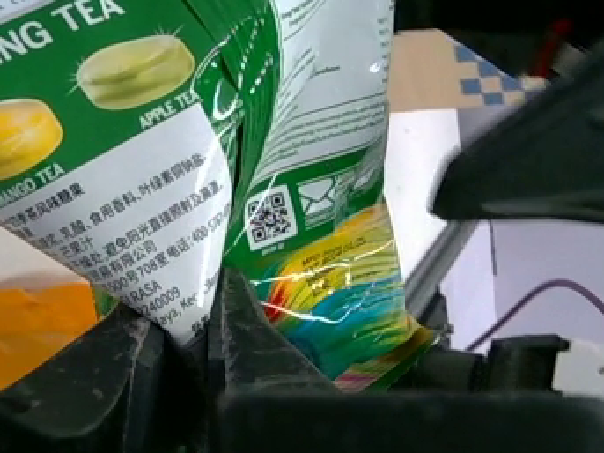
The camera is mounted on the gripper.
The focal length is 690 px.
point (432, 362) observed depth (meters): 0.652
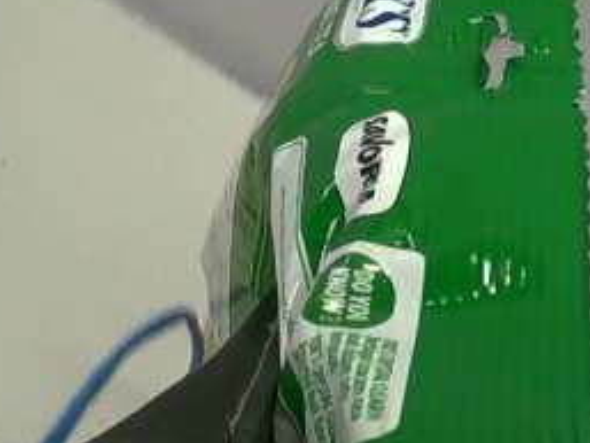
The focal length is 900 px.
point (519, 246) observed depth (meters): 0.093
